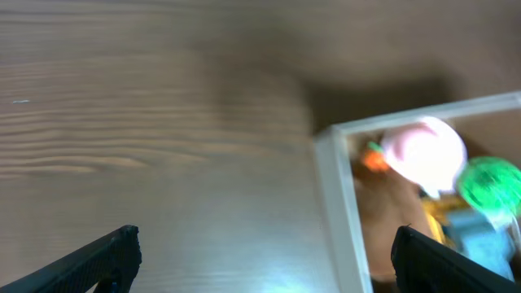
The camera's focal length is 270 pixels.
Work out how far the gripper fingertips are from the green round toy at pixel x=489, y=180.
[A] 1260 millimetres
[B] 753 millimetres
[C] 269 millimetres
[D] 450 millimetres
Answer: C
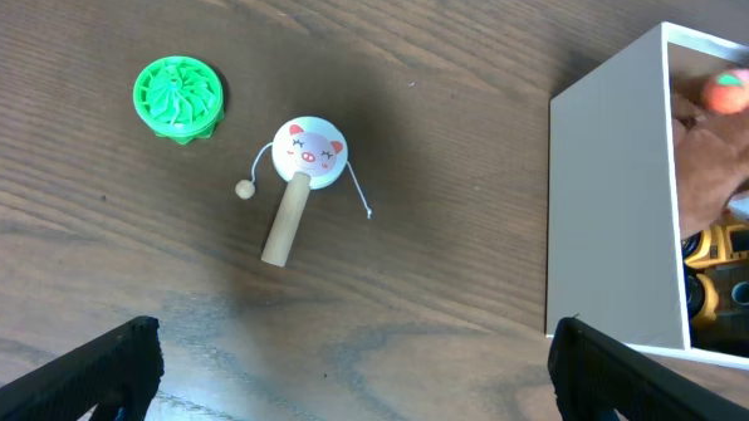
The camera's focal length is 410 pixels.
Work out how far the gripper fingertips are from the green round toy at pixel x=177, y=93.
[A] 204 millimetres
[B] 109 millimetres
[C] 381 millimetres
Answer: A
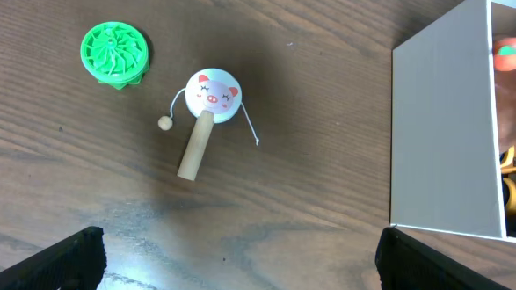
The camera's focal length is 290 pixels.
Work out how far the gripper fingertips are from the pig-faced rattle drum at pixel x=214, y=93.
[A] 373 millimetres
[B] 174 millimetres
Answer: B
